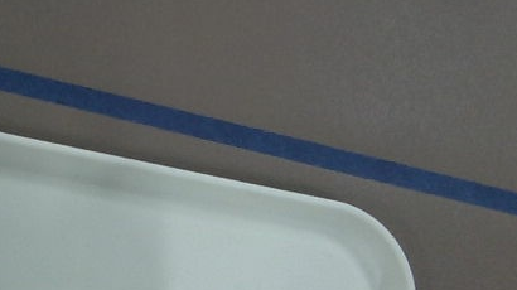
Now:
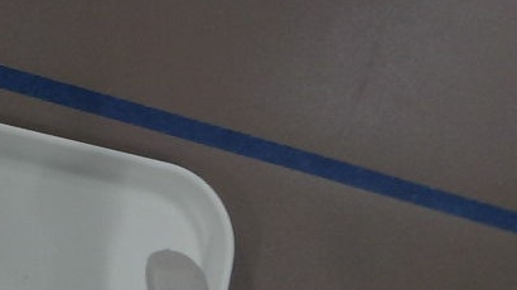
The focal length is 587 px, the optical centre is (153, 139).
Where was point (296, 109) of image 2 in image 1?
[452, 134]
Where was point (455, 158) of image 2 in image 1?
out of view
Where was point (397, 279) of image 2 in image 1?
out of view
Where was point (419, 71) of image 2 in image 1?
out of view
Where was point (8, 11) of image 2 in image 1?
[145, 43]
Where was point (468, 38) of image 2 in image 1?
out of view
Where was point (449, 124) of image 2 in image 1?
out of view
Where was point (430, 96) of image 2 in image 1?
out of view
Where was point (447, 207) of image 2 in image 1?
out of view
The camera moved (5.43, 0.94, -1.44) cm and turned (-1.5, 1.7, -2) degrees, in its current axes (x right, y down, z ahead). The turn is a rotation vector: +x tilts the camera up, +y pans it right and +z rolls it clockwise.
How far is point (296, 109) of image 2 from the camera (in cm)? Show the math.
In image 1: (452, 134)
Lens distortion: small
Corrected for the turn = (452, 134) rotated by (1.5, -1.7, 2) degrees = (431, 129)
Shift in x = 431 - 296 = 135 px
Pixels from centre = 431 - 153 = 278 px
Depth = (focal length · move right - pixels from centre · move ahead) / shift = (587 · 5.43 - 278 · (-1.44)) / 135 = (3187.41 - (-400.32)) / 135 = 3587.73 / 135 = 26.6 cm
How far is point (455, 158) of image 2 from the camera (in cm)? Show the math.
In image 1: out of view, so can't triangulate
Depth by eye ≈ 27.3 cm
